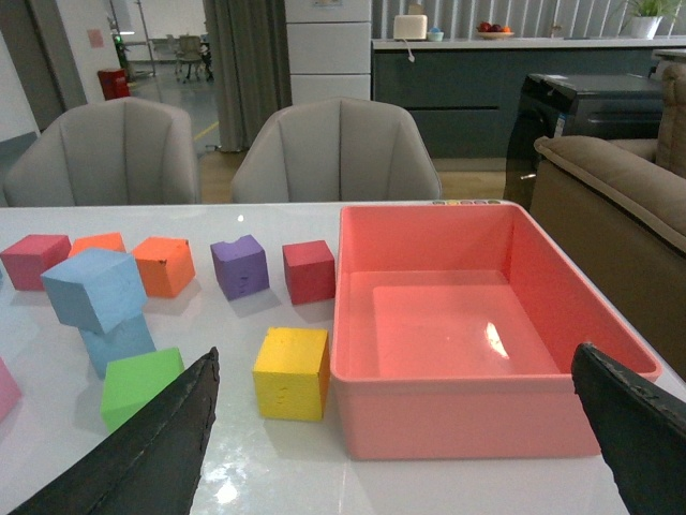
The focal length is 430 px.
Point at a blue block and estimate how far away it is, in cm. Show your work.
Pixel: (93, 289)
Edges: (80, 253), (113, 327)
Span in pixels = √((113 - 80)² + (327 - 253)²) = 81 px
Physical span ≈ 8.1 cm
Distance = focal length × physical span / span in pixels = 430 × 8.1 / 81 = 43.0 cm
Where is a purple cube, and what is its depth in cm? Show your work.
Pixel: (241, 273)
Edges: (234, 241), (248, 294)
Span in pixels = √((248 - 234)² + (294 - 241)²) = 55 px
Physical span ≈ 7.5 cm
Distance = focal length × physical span / span in pixels = 430 × 7.5 / 55 = 58.6 cm
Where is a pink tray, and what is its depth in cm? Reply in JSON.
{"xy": [465, 313], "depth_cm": 54.1}
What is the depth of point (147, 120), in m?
1.05
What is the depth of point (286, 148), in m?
1.05
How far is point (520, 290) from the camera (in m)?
0.56
